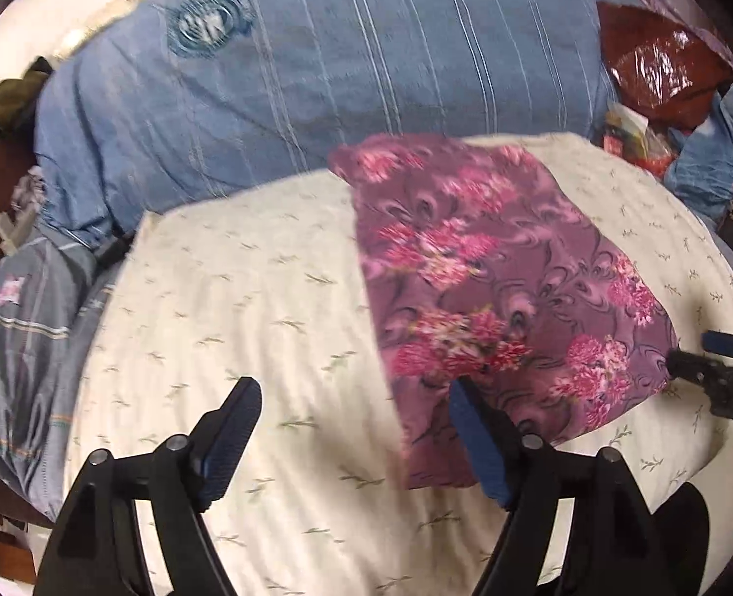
* **range to point (108,274) (centimetres):** 38
* **depth to point (553,348) (centimetres):** 14
* **lens-to-point (434,193) distance (centimetres):** 22
* **d(point (175,217), point (181,266)) (centimetres):** 17
* **distance from camera to point (282,241) (centimetres):** 30
* **farthest of point (175,217) and point (181,266):** point (175,217)
* **Euclidean distance point (108,274) to point (553,348) (centimetres):** 59
* **point (175,171) depth from viewpoint (centimetres):** 38
